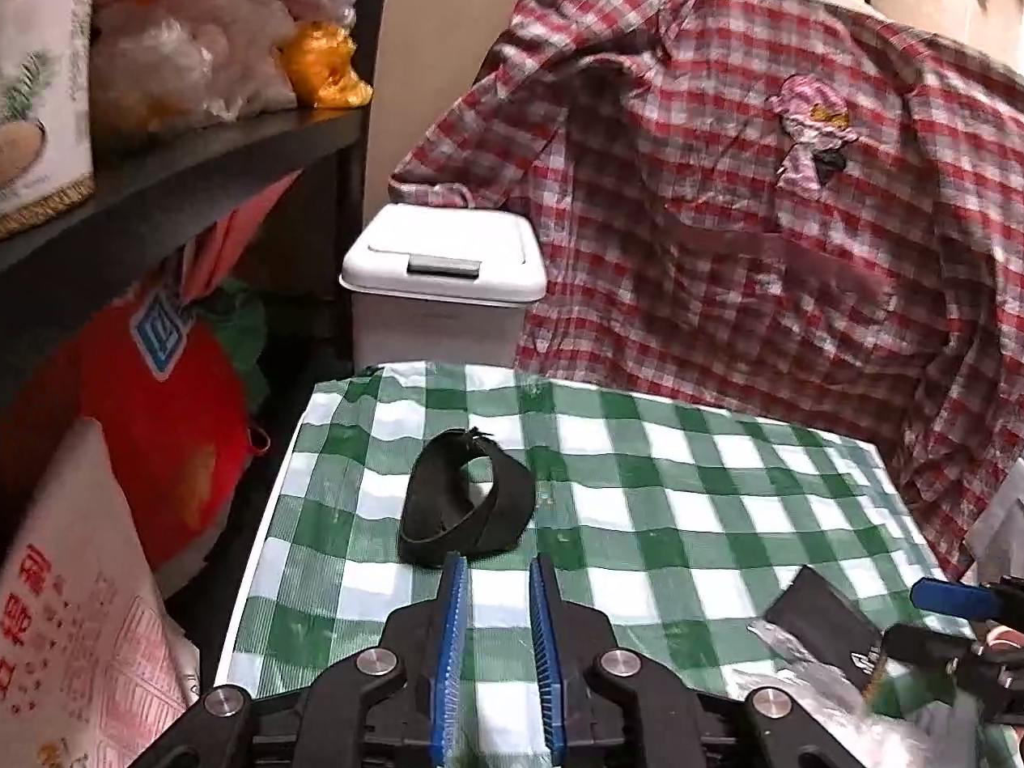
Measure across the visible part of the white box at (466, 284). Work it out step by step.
Real size: about 18.4 cm
Edges: (346, 287), (546, 283)
Apparent size = sqrt((546 - 346)^2 + (287 - 283)^2) = 200 px
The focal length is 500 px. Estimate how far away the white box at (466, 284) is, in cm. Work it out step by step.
Distance from the camera = focal length * real size / apparent size = 500 * 18.4 / 200 = 46.0 cm
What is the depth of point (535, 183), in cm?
55.0
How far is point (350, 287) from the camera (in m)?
0.43
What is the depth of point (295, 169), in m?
0.33
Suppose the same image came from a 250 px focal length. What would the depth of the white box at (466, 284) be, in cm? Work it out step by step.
Distance from the camera = focal length * real size / apparent size = 250 * 18.4 / 200 = 23.0 cm
